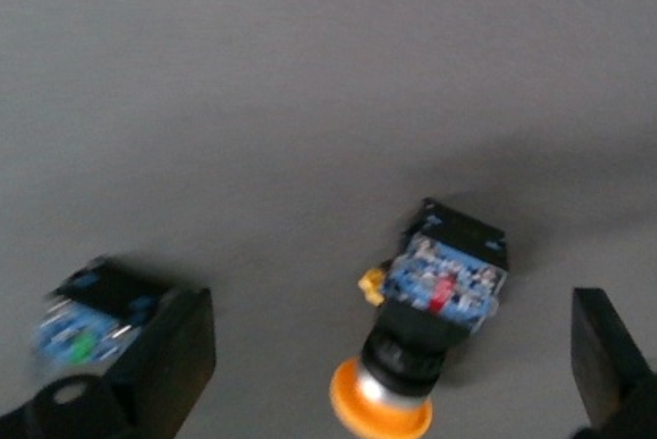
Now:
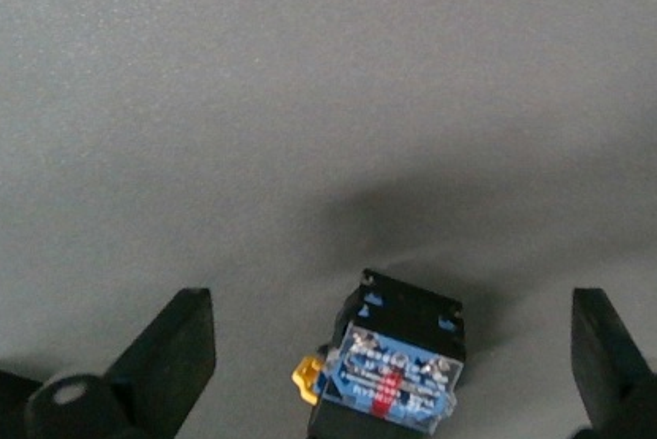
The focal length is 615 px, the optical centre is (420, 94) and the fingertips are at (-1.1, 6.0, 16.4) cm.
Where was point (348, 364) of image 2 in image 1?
[411, 268]
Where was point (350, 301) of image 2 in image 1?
[414, 220]
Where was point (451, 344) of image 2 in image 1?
[498, 258]
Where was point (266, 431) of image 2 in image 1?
[332, 331]
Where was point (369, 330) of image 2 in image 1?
[432, 239]
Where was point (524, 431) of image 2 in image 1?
[547, 364]
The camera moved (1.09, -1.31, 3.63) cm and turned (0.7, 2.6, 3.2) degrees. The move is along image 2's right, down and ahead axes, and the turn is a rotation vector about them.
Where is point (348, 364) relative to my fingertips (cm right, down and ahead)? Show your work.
Same point in image 1: (411, 268)
Lens distortion: small
Corrected for the turn = (411, 268) rotated by (-0.7, -2.6, -3.2) degrees = (393, 277)
Shift in y = 277 - 364 = -87 px
Pixels from centre = 277 - 94 = 183 px
Depth = (focal length * move down - pixels from centre * move ahead) / shift = (615 * (-1.31) - 183 * 3.63) / (-87) = (-805.65 - 664.29) / (-87) = -1469.94 / (-87) = 16.9 cm
Right of the camera = (x - centre x) * depth / focal length = (348 - 420) * 16.9 / 615 = -2.0 cm
Down from the camera = (y - centre y) * depth / focal length = (364 - 94) * 16.9 / 615 = 7.4 cm
Offset = (right, down, depth) - fingertips = (-2.0, 7.4, 16.9) - (-1.1, 6.0, 16.4) = (-0.9, 1.4, 0.5) cm
Between the fingers? maybe
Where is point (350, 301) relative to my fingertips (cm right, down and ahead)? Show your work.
Same point in image 1: (414, 220)
Lens distortion: small
Corrected for the turn = (414, 220) rotated by (-0.7, -2.6, -3.2) degrees = (393, 229)
Shift in y = 229 - 301 = -72 px
Pixels from centre = 229 - 94 = 135 px
Depth = (focal length * move down - pixels from centre * move ahead) / shift = (615 * (-1.31) - 135 * 3.63) / (-72) = (-805.65 - 490.05) / (-72) = -1295.7 / (-72) = 18.0 cm
Right of the camera = (x - centre x) * depth / focal length = (350 - 420) * 18.0 / 615 = -2.0 cm
Down from the camera = (y - centre y) * depth / focal length = (301 - 94) * 18.0 / 615 = 6.1 cm
Offset = (right, down, depth) - fingertips = (-2.0, 6.1, 18.0) - (-1.1, 6.0, 16.4) = (-0.9, 0.1, 1.6) cm
Between the fingers? no
